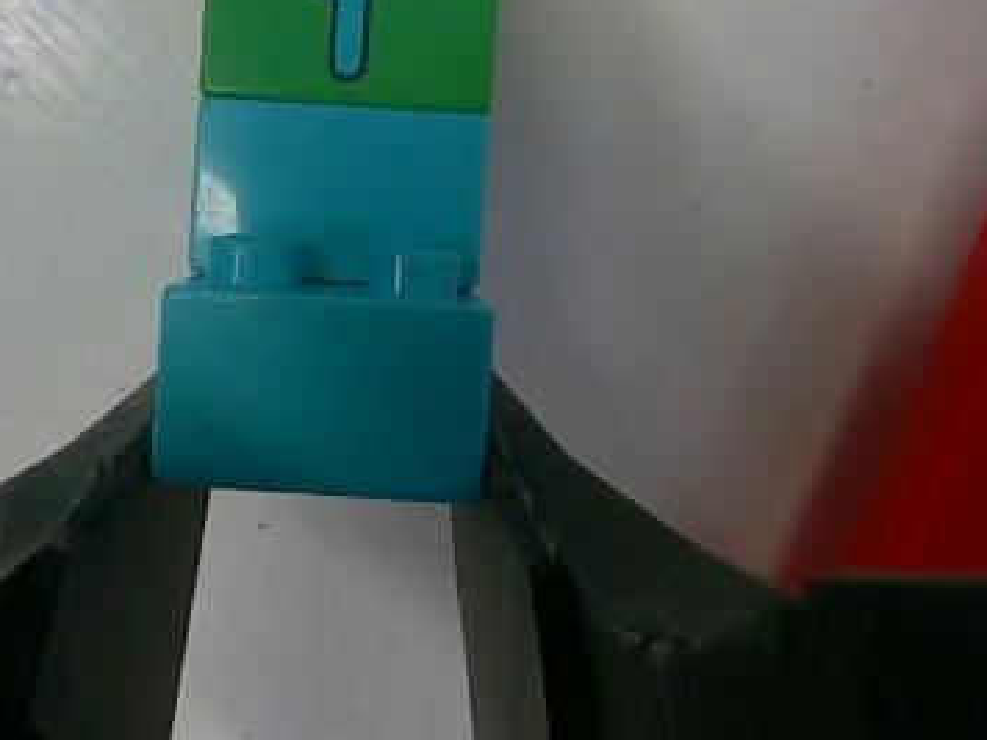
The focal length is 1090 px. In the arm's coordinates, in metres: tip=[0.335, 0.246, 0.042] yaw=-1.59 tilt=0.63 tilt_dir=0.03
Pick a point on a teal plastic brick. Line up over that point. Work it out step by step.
Teal plastic brick: at (342, 184)
Where the gripper would land: (330, 384)
Gap right in the image ≈ 0.003 m
Gap up in the image ≈ 0.033 m
Image right, in the arm's axes = (cos(yaw), sin(yaw)) = (cos(-1.59), sin(-1.59)) = (-0.019, -1.000)
Image up, in the arm's axes = (-sin(yaw), cos(yaw)) = (1.000, -0.019)
Move = gap right × image right + gap up × image up = 0.003 × (-0.019, -1.000) + 0.033 × (1.000, -0.019) = (0.033, -0.004) m
New position = tip + move = (0.335, 0.246) + (0.033, -0.004) = (0.368, 0.242) m
Distance to move = √(0.033² + (-0.004)²) = 0.033 m
Already lined up (within 0.02 m)? 0.033 ≥ 0.02, so no
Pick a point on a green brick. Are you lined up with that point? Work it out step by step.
Green brick: at (295, 31)
Where the gripper would land: (330, 384)
Gap right in the image ≈ -0.002 m
Gap up in the image ≈ 0.049 m
Image right, in the arm's axes = (cos(yaw), sin(yaw)) = (cos(-1.59), sin(-1.59)) = (-0.019, -1.000)
Image up, in the arm's axes = (-sin(yaw), cos(yaw)) = (1.000, -0.019)
Move = gap right × image right + gap up × image up = -0.002 × (-0.019, -1.000) + 0.049 × (1.000, -0.019) = (0.049, 0.001) m
New position = tip + move = (0.335, 0.246) + (0.049, 0.001) = (0.384, 0.247) m
Distance to move = √(0.049² + 0.001²) = 0.049 m
Lined up (within 0.02 m)? 0.049 ≥ 0.02, so no
